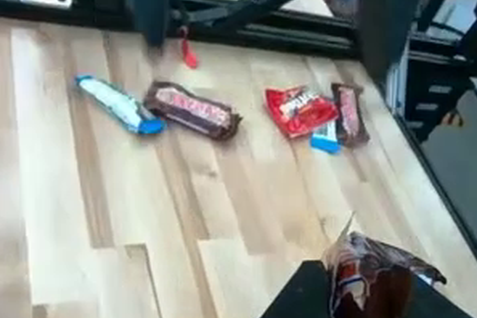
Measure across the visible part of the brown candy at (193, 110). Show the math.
Real size ~ 9.4 cm
Edge pixels: (148, 92), (236, 128)
Size in the image = sqrt((236 - 148)**2 + (128 - 92)**2) = 95 px
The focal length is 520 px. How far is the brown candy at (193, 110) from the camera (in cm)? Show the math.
Distance = focal length * real size / size in the image = 520 * 9.4 / 95 = 51.5 cm
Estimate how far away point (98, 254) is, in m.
0.407
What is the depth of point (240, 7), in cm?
62.1
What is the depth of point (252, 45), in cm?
66.9
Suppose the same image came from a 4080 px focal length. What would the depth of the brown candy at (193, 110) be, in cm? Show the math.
Distance = focal length * real size / size in the image = 4080 * 9.4 / 95 = 403.7 cm
